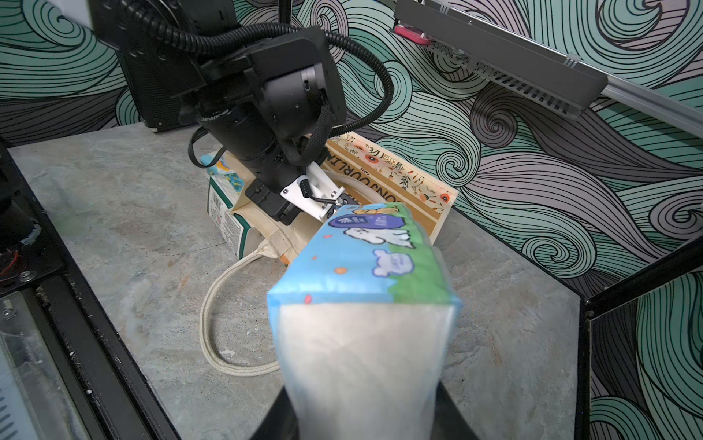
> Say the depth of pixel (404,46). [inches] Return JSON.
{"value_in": 26.6}
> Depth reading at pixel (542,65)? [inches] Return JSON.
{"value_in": 16.0}
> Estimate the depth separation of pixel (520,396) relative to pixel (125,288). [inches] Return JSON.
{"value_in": 2.3}
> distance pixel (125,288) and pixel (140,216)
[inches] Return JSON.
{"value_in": 5.5}
